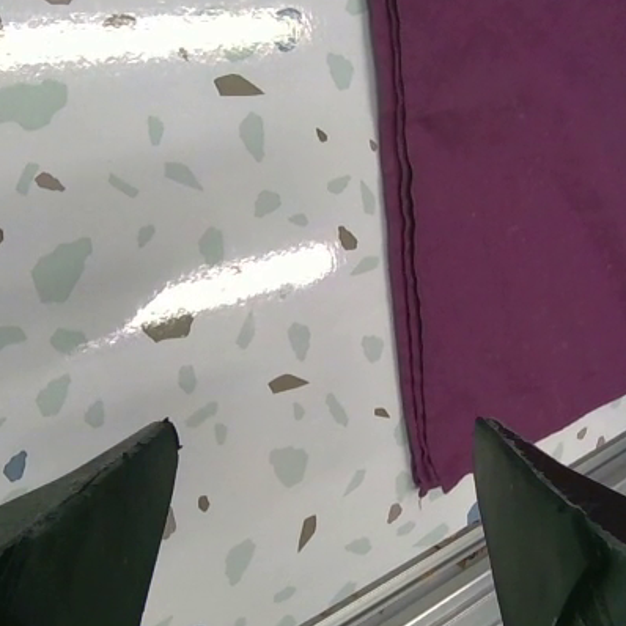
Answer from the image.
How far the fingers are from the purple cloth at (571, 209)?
0.23 meters

